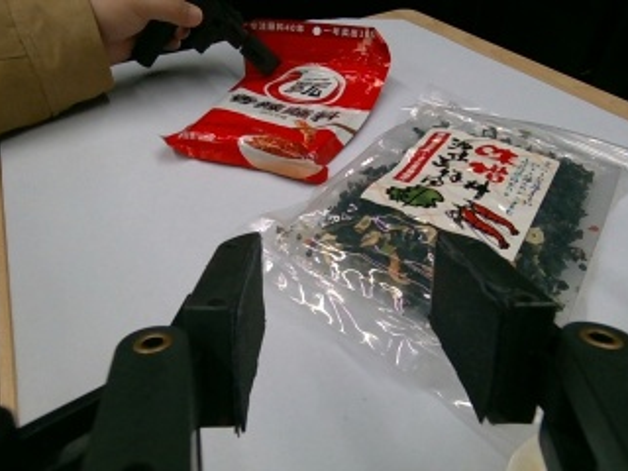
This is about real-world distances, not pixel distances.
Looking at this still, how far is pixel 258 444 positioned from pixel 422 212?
0.161 m

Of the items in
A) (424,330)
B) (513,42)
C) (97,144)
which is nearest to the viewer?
(424,330)

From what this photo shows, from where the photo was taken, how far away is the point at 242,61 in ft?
1.632

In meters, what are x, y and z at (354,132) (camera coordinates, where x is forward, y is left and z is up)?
(0.373, -0.035, 0.090)

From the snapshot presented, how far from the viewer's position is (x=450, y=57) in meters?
0.489

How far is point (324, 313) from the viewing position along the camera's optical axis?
0.790ft

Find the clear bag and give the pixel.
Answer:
(456,207)

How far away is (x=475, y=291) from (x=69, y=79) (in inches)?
17.15

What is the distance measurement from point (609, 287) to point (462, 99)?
0.737ft

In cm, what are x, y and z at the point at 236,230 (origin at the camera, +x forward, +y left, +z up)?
(29.9, 5.4, 0.3)

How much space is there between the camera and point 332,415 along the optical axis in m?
0.206

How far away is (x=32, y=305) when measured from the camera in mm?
259

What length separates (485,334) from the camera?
77 millimetres

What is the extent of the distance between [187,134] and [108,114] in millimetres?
119

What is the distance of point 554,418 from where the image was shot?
6.9cm

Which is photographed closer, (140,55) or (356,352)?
(356,352)

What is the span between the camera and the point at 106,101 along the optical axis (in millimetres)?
439

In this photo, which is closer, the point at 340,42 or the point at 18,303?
the point at 18,303
